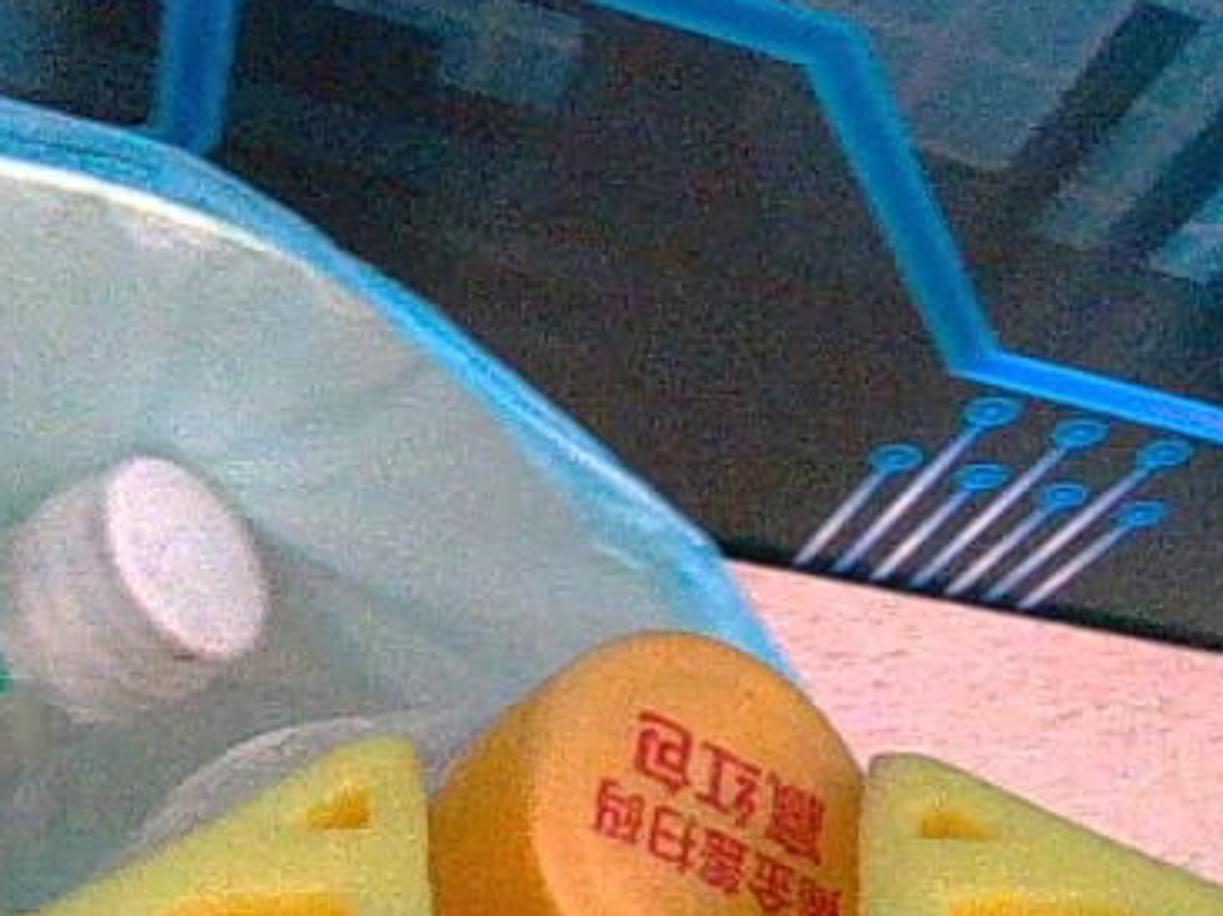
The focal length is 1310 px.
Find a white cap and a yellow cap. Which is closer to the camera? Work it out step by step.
White cap: pixel (128, 590), depth: about 20.9 cm
Yellow cap: pixel (646, 834), depth: about 8.4 cm
Compare the depths: 8.4 < 20.9
Closer: yellow cap
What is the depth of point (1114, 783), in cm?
54.6
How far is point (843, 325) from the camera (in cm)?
43.5
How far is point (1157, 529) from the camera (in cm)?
53.3
